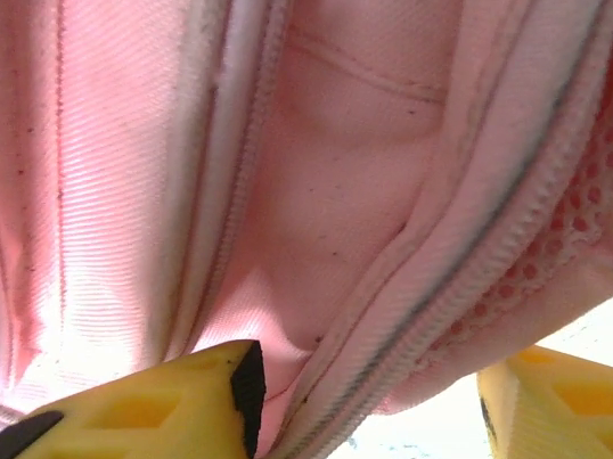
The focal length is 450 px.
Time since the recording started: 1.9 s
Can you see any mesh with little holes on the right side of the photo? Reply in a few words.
Yes, there is some.
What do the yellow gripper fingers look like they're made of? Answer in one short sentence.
They seem to be made of plastic.
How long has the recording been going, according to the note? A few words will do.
1.9 seconds
Is the backpack at <361, 178> within 2 inches of the gripper's line of approach? True or false?
True
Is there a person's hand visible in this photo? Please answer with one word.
No
